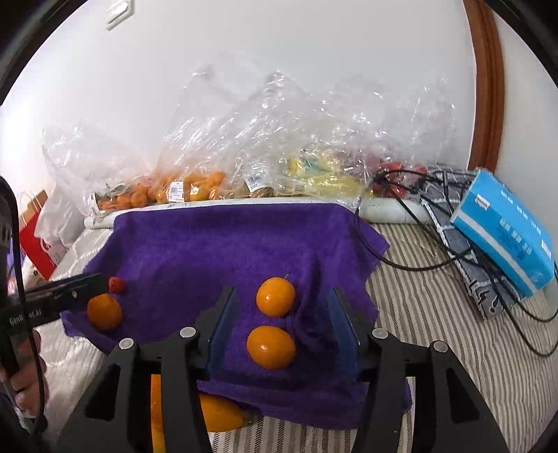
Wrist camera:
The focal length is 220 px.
Q1. Distance from camera to the spot at pixel (110, 283): does it exceed 9 cm? Yes or no?
A1. yes

Q2. Which is closest to the camera between the spot at pixel (361, 210) and the spot at pixel (429, 156)?
A2. The spot at pixel (361, 210) is closer.

Q3. Give the range difference of the spot at pixel (440, 222) relative to the spot at pixel (441, 323).
A3. Depth difference is 6.2 cm.

Q4. Measured from the camera, is the spot at pixel (383, 295) farther than the spot at pixel (430, 247)? Yes or no?
A4. no

